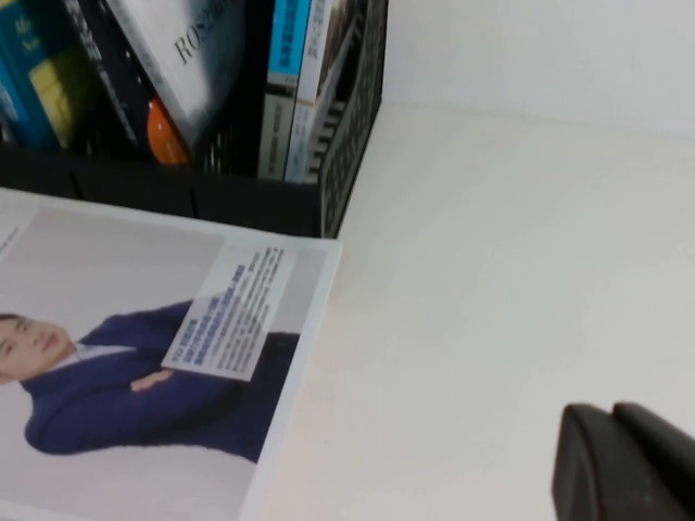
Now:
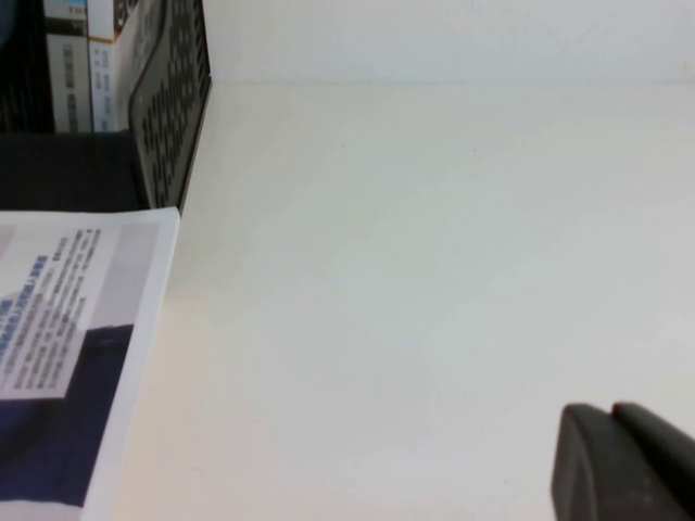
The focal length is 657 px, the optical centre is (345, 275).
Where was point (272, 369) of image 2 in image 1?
[391, 379]
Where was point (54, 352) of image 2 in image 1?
[245, 345]
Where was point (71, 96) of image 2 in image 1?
[274, 137]
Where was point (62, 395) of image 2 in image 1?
[248, 379]
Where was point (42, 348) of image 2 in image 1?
[237, 341]
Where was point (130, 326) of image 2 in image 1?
[298, 335]
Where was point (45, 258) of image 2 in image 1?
[243, 268]
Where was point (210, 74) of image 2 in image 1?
[381, 95]
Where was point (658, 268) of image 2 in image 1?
out of view
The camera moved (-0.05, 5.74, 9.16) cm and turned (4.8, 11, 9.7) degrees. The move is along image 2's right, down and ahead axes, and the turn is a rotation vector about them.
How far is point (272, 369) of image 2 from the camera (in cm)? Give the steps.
Same point in image 1: (391, 379)
Lens distortion: small
Without the rotation = (391, 379) rotated by (-4.8, -11, -9.7) degrees = (287, 438)
Shift in y = 438 - 369 = 69 px
Pixels from centre = 438 - 275 = 163 px
Depth = (focal length × move down - pixels from centre × move ahead) / shift = (657 × 5.74 - 163 × 9.16) / 69 = (3771.18 - 1493.08) / 69 = 2278.1 / 69 = 33.0 cm
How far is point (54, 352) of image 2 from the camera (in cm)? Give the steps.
Same point in image 1: (245, 345)
Lens distortion: small
Without the rotation = (245, 345) rotated by (-4.8, -11, -9.7) degrees = (128, 434)
Shift in y = 434 - 352 = 82 px
Pixels from centre = 434 - 275 = 159 px
Depth = (focal length × move down - pixels from centre × move ahead) / shift = (657 × 5.74 - 159 × 9.16) / 82 = (3771.18 - 1456.44) / 82 = 2314.74 / 82 = 28.2 cm
